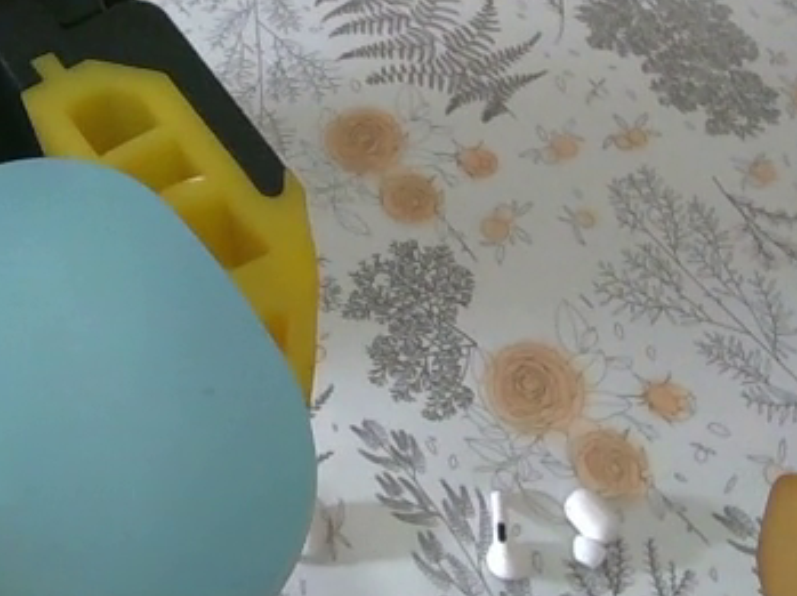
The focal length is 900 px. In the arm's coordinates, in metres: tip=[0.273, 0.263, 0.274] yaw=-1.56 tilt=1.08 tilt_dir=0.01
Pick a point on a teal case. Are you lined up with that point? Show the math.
Teal case: at (74, 416)
Going straight down, the gripper lands at: (342, 526)
Offset right in the picture ≈ -0.027 m
Offset up in the picture ≈ 0.008 m
Picture right, in the arm's axes = (cos(yaw), sin(yaw)) = (cos(-1.56), sin(-1.56)) = (0.011, -1.000)
Picture up, in the arm's axes = (-sin(yaw), cos(yaw)) = (1.000, 0.011)
Move = offset right × picture right + offset up × picture up = -0.027 × (0.011, -1.000) + 0.008 × (1.000, 0.011) = (0.008, 0.027) m
Goal = tip + move = (0.273, 0.263) + (0.008, 0.027) = (0.281, 0.290) m
Length of the move = √(0.008² + 0.027²) = 0.028 m
Lined up (within 0.02 m)? 0.028 ≥ 0.02, so no
